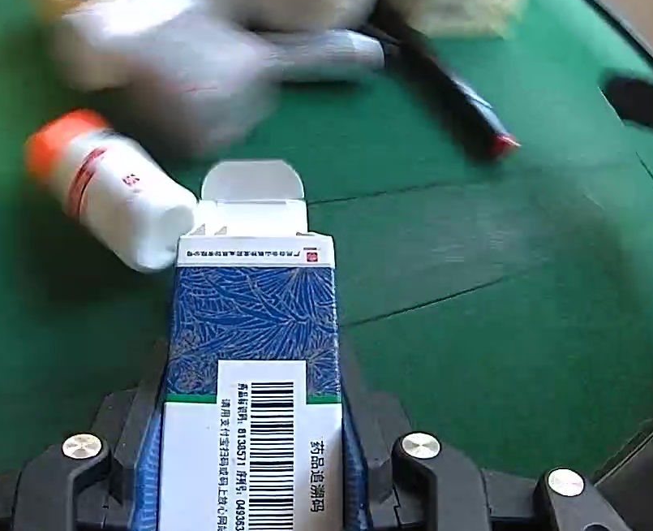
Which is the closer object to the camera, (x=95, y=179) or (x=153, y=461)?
(x=153, y=461)

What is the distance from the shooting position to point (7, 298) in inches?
5.29

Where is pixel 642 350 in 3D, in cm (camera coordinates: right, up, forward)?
(15.6, -4.3, 20.7)

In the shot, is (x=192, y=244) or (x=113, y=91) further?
(x=113, y=91)

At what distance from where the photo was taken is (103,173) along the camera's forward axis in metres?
0.122

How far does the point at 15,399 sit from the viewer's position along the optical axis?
12.1 centimetres

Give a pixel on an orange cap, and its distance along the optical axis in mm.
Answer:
(66, 140), 128 mm

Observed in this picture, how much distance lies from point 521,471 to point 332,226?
116mm

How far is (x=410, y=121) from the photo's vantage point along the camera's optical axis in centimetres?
23.5

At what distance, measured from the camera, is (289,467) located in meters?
0.086

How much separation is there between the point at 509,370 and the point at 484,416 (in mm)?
23

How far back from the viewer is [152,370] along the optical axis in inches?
3.90

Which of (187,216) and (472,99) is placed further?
(472,99)

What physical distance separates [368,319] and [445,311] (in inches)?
1.26

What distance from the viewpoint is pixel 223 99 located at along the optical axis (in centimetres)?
16.4

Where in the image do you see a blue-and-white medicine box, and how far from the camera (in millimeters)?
[250,409], 90 millimeters

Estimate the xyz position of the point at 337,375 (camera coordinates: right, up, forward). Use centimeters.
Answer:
(0.3, -2.2, 9.7)

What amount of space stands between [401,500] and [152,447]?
0.148ft

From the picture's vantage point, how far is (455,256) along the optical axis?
19.9 centimetres
